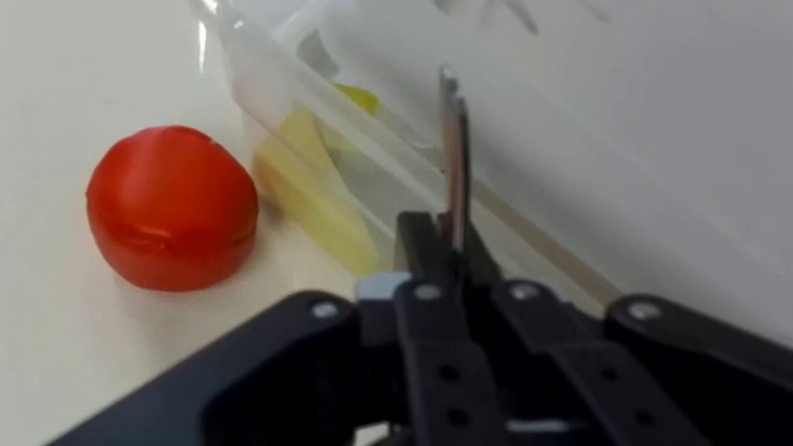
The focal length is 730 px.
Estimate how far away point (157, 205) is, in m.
0.233
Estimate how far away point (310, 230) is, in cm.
28.1
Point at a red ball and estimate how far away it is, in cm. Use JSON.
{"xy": [171, 209], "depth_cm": 23.3}
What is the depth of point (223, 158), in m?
0.248
